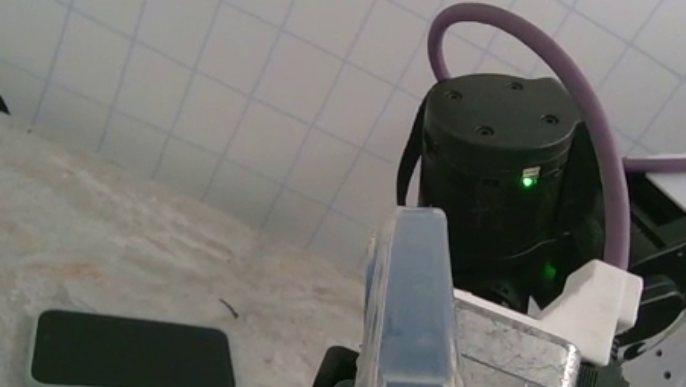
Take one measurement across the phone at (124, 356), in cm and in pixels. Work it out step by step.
True size ≈ 14.3 cm
Edges: (30, 352), (229, 362)
Apparent size = sqrt((229 - 30)^2 + (362 - 352)^2) = 199 px
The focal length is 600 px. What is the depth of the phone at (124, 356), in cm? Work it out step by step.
Distance = focal length * true size / apparent size = 600 * 14.3 / 199 = 43.1 cm
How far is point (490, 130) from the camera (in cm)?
21.9
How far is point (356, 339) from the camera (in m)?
0.61
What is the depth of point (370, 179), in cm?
73.8
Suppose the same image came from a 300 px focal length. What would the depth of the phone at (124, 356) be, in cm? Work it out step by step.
Distance = focal length * true size / apparent size = 300 * 14.3 / 199 = 21.6 cm
